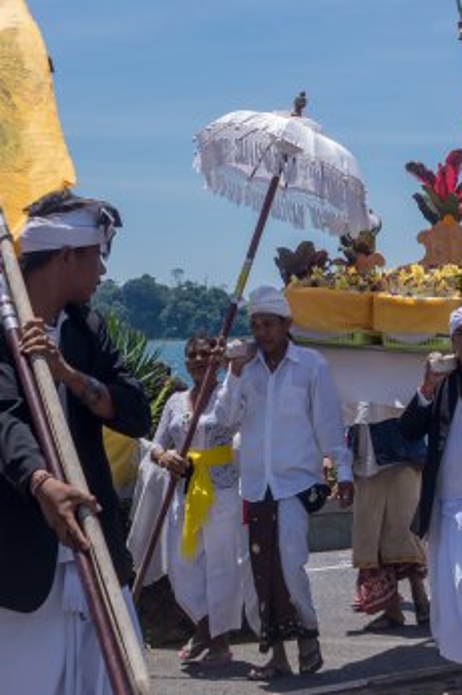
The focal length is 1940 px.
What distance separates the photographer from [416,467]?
12.0 m

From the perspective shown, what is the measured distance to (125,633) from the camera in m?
5.03

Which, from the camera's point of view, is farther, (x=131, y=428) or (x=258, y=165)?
(x=258, y=165)

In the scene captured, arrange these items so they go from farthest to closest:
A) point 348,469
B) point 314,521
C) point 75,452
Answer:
point 314,521 → point 348,469 → point 75,452

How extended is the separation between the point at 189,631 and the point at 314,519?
5.40m

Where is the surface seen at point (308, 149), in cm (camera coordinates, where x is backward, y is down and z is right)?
(-1043, -106, 42)

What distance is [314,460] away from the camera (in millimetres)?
10366

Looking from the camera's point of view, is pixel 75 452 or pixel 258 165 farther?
pixel 258 165

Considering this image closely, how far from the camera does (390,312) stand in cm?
1200

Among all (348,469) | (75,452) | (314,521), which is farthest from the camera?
(314,521)

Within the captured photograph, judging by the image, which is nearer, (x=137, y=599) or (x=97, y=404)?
(x=97, y=404)

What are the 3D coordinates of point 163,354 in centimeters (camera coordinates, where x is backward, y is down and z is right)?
(-1914, 7, -66)

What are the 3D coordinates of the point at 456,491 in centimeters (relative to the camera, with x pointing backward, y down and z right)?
(-954, 71, 111)

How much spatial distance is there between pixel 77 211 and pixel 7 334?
51 cm

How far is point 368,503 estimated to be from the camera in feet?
39.2

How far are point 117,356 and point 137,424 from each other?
0.84ft

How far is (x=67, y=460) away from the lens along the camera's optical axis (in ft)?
17.2

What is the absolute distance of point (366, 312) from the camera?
12.0m

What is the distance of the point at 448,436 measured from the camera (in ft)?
31.4

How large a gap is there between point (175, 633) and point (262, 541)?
4.29ft

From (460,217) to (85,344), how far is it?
1009 centimetres

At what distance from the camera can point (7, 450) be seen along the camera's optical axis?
17.6 ft

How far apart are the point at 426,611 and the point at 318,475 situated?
6.14 feet
